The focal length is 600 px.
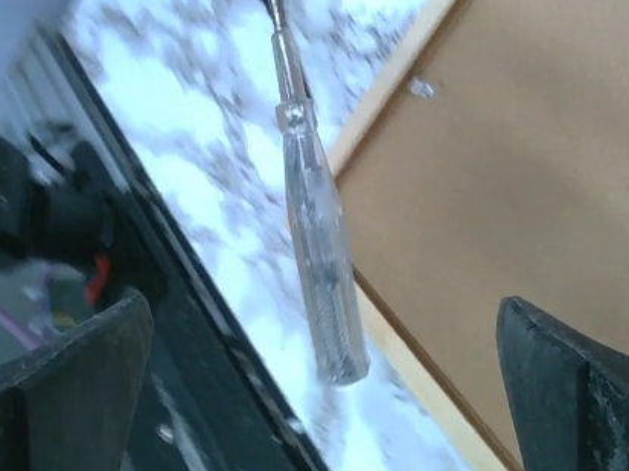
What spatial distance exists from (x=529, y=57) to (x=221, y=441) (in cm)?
29.9

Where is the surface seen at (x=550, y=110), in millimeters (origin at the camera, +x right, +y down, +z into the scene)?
(108, -57, 268)

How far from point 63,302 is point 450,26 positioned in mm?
408

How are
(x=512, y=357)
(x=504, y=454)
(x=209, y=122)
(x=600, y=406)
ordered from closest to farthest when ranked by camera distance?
1. (x=600, y=406)
2. (x=512, y=357)
3. (x=504, y=454)
4. (x=209, y=122)

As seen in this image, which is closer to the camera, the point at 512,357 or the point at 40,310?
the point at 512,357

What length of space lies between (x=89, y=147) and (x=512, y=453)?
44.9 cm

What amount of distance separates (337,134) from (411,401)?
15.4 cm

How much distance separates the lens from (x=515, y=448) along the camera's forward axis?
10.54 inches

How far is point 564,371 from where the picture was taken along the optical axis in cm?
10.0

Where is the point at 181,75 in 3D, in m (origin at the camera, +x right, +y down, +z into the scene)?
(-0.107, -0.130, 0.488)

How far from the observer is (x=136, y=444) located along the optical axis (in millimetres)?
449

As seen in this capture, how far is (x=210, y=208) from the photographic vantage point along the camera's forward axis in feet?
1.45

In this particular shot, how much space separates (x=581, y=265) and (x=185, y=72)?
13.84 inches

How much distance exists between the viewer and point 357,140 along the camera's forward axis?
0.33m

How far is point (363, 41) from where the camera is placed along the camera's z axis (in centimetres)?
37.7

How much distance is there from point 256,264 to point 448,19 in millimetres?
198

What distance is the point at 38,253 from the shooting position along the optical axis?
45.3cm

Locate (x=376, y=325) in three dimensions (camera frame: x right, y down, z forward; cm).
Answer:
(3.3, 4.7, 31.5)

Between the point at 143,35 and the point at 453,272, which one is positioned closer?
the point at 453,272

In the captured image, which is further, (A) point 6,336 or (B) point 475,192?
(A) point 6,336

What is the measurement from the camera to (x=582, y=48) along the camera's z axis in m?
0.26

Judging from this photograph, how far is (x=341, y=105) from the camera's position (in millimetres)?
380

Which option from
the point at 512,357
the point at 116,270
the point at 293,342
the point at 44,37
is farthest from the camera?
the point at 44,37
